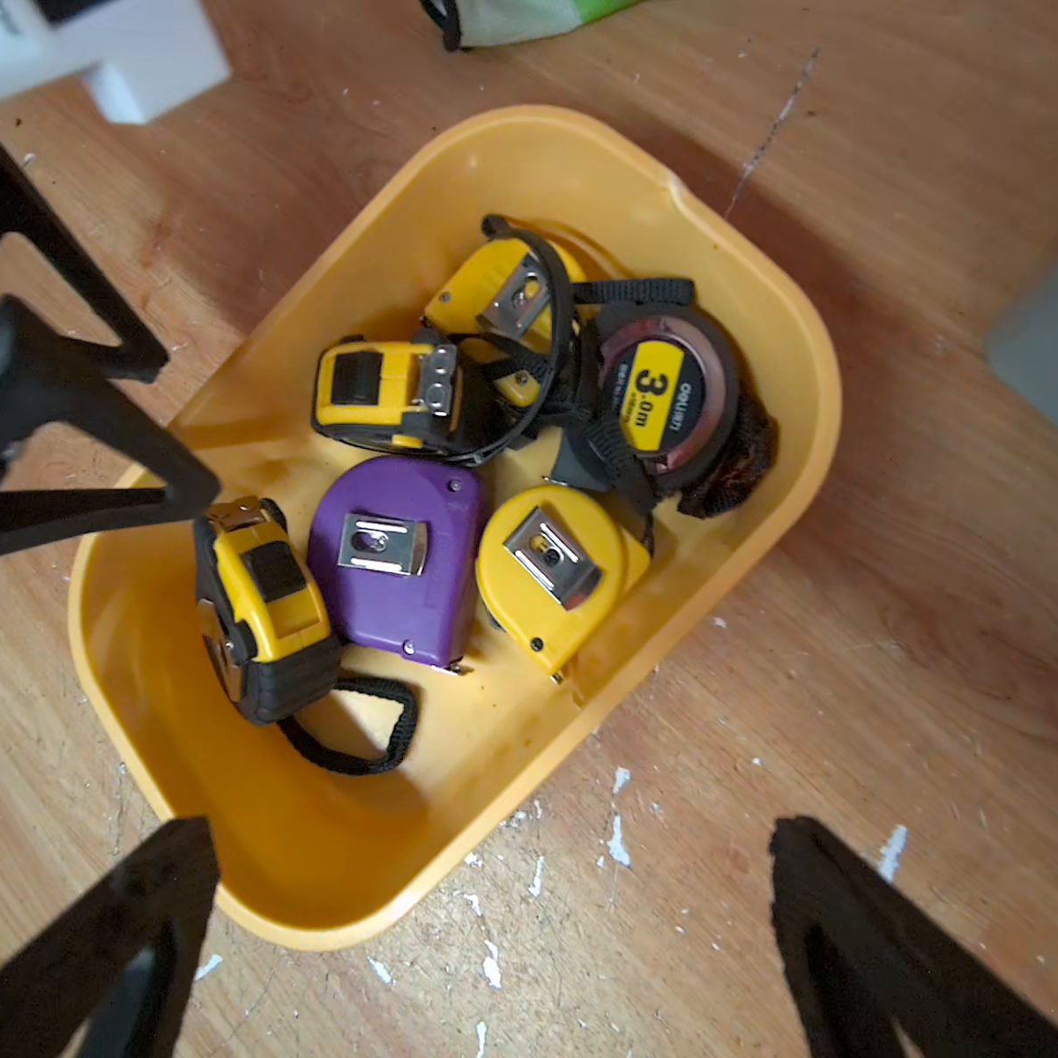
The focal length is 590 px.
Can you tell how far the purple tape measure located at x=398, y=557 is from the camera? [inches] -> 8.6 in
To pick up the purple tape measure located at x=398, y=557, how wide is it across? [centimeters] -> 6.5 cm
